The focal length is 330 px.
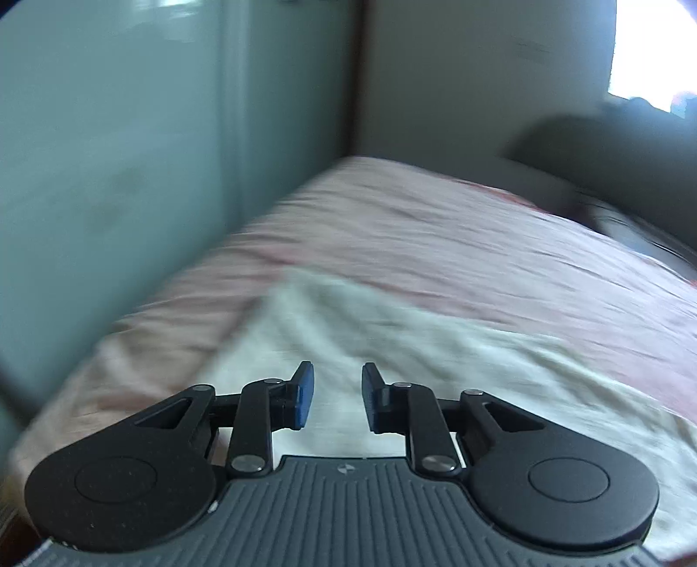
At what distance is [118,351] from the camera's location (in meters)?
0.247

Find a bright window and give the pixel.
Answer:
(645, 48)

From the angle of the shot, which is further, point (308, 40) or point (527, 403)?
point (308, 40)

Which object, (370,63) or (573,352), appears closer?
(573,352)

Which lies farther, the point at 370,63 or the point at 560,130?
the point at 370,63

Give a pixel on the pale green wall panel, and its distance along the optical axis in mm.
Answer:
[131, 153], 500 mm

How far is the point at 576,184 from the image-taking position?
1.155 meters

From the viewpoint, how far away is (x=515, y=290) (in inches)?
16.26

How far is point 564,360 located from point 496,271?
0.186 meters

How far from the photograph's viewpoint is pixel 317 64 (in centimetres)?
102.8

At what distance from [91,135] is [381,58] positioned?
128.7cm

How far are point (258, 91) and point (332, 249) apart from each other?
68.1 cm

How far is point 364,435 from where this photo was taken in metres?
0.222

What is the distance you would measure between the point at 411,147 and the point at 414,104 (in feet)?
0.714

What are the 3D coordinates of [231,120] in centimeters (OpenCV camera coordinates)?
(-30.3, -42.8, 73.6)

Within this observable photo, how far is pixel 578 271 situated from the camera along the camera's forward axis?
48.0 centimetres

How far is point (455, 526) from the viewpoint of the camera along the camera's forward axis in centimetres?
4.1

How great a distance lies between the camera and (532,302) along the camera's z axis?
1.302 ft

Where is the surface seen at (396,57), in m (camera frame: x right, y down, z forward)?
(0.221, -1.024, 1.208)
